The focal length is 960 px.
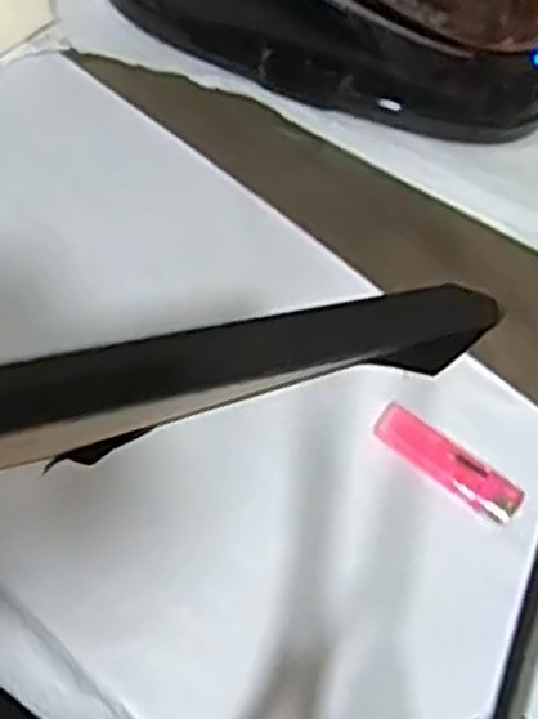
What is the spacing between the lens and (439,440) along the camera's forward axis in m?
0.517

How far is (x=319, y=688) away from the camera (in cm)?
45.7

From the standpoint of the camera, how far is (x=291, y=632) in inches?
18.44

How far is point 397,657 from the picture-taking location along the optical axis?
46.7cm

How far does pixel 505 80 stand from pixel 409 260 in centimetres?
13.5

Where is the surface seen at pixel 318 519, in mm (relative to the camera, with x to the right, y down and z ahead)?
(23, 79, 495)

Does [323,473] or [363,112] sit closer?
[323,473]

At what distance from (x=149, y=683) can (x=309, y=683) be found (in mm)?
72

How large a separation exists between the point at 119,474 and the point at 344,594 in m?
0.122

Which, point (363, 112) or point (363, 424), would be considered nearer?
point (363, 424)

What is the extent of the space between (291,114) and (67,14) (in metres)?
0.157

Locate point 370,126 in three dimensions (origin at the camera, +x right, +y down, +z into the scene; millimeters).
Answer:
(62, -145, 601)

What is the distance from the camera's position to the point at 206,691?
450 mm

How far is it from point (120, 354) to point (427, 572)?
1.106ft

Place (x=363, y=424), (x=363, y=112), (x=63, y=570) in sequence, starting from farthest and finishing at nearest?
(x=363, y=112) → (x=363, y=424) → (x=63, y=570)

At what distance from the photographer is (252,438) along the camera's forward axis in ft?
1.653

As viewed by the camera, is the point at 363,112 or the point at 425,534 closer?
the point at 425,534

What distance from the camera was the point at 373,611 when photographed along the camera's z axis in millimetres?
477

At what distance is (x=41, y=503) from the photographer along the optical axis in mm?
468

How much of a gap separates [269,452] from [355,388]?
5.8 cm

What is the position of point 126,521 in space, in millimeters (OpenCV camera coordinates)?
(-71, 79, 478)

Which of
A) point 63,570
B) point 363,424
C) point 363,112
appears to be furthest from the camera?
point 363,112

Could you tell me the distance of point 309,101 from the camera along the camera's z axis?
595mm
